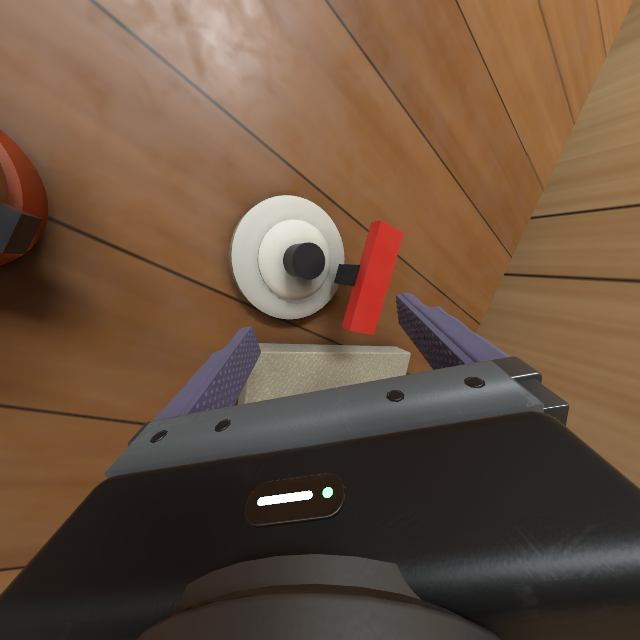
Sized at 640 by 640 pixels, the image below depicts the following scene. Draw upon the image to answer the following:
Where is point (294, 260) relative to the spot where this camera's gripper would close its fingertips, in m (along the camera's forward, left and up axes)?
(0.020, 0.026, 0.055)

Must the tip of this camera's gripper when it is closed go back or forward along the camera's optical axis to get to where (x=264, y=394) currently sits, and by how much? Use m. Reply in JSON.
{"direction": "forward", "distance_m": 0.056}

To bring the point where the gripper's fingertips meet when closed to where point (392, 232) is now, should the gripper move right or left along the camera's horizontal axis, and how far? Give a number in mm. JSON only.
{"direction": "right", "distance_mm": 62}

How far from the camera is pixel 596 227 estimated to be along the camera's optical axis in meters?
0.447

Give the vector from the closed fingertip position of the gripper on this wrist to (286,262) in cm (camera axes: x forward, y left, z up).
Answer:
(3.2, 3.4, 5.6)

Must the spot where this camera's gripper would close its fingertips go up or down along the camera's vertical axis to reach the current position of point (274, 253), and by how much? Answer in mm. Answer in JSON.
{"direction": "up", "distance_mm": 65}

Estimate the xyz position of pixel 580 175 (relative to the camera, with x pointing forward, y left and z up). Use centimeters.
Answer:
(49.8, -53.9, 29.9)

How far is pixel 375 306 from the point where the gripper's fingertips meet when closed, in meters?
0.066

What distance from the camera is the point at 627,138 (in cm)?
46.0

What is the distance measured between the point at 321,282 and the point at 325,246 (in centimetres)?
3.6

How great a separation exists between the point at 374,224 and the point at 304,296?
0.309 ft

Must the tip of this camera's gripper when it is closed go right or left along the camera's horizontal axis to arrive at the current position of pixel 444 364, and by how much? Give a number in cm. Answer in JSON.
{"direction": "right", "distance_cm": 5.2}

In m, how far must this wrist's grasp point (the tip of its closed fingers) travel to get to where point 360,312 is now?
0.050

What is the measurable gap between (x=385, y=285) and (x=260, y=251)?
0.120 m

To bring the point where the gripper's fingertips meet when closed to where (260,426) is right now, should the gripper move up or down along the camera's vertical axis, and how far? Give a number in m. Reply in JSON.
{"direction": "down", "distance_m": 0.026}

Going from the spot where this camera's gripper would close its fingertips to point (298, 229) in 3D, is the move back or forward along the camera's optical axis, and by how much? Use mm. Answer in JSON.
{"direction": "forward", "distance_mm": 40}

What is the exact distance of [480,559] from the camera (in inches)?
1.29

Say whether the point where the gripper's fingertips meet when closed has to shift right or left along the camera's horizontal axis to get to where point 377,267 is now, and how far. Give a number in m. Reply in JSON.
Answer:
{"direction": "right", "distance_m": 0.048}

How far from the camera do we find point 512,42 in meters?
0.335

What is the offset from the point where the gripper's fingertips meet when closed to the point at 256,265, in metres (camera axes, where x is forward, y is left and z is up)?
(0.036, 0.062, 0.054)
